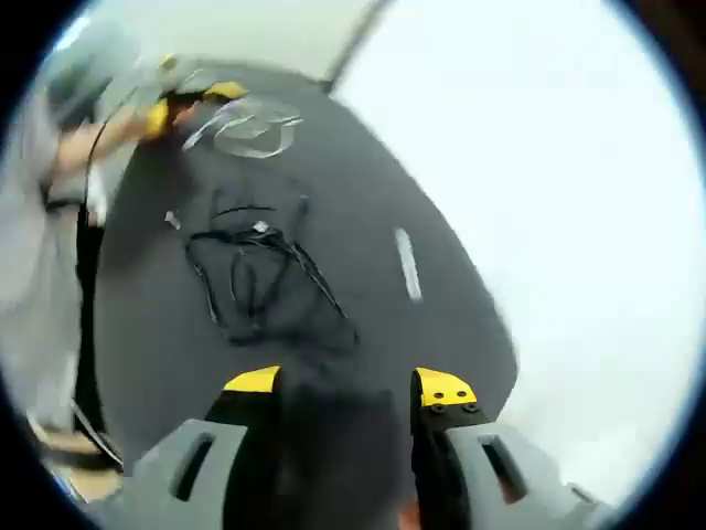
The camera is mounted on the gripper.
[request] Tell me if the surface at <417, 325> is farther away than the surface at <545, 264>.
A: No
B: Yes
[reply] A: No
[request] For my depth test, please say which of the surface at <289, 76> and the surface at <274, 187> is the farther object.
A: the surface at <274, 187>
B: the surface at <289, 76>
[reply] B: the surface at <289, 76>
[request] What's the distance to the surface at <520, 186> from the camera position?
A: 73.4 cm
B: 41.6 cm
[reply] B: 41.6 cm
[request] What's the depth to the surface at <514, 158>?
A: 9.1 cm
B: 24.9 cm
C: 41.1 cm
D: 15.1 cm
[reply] C: 41.1 cm
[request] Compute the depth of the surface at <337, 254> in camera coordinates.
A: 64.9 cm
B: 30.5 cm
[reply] B: 30.5 cm
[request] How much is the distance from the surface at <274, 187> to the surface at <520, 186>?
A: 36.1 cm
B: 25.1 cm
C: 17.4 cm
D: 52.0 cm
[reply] D: 52.0 cm
